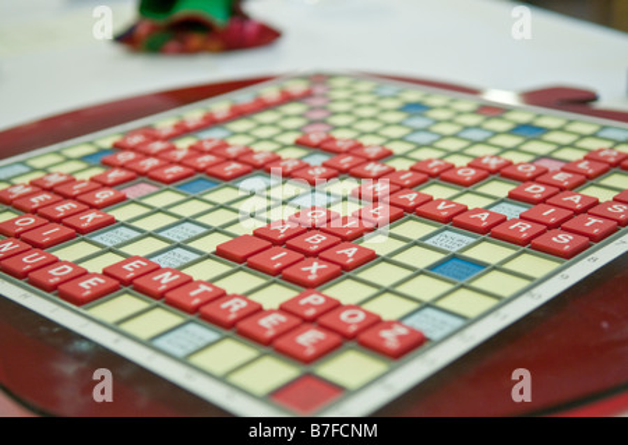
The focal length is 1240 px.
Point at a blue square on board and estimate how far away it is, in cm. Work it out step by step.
Position in the image: (458, 269)
Edge pixels: (430, 269), (483, 269)
Size in pixels = 483 − 430 = 53 px
True size ≈ 2.1 cm
Depth = focal length × true size / size in pixels = 1240 × 2.1 / 53 = 49.1 cm
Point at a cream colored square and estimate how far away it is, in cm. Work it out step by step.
Position in the image: (264, 375)
Edge pixels: (229, 381), (299, 370)
Size in pixels = √((299 − 229)² + (381 − 370)²) = 71 px
True size ≈ 2.5 cm
Depth = focal length × true size / size in pixels = 1240 × 2.5 / 71 = 43.7 cm
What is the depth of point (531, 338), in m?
0.458
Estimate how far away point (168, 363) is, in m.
0.447
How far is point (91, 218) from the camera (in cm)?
57.1
